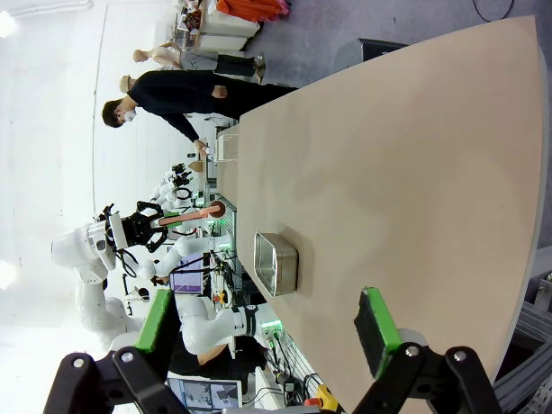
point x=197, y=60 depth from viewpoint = 3741 millimeters
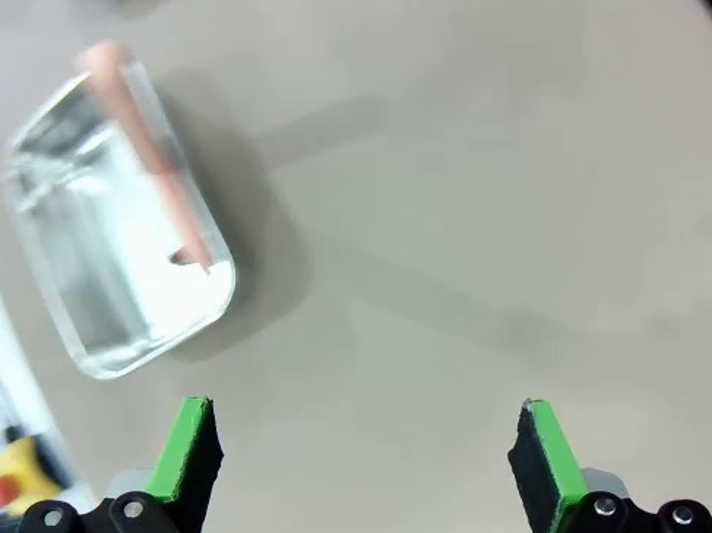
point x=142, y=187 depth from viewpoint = 352 millimeters
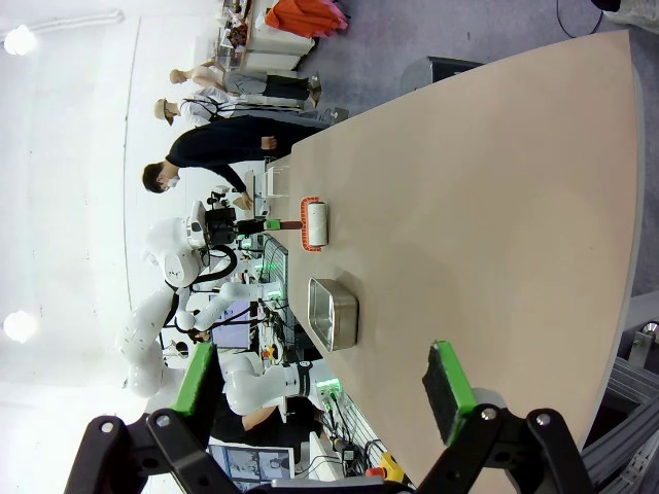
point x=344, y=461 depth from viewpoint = 1168 millimeters
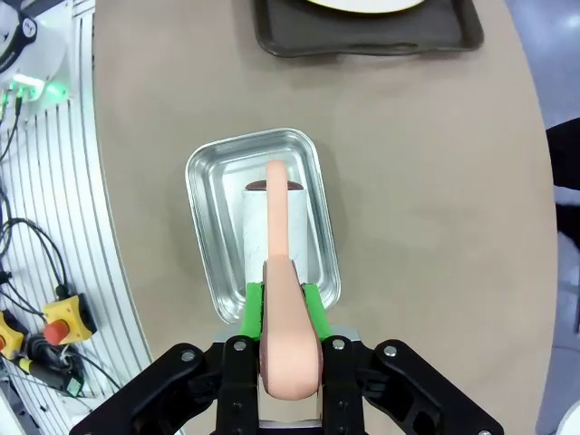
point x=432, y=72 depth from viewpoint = 349 millimeters
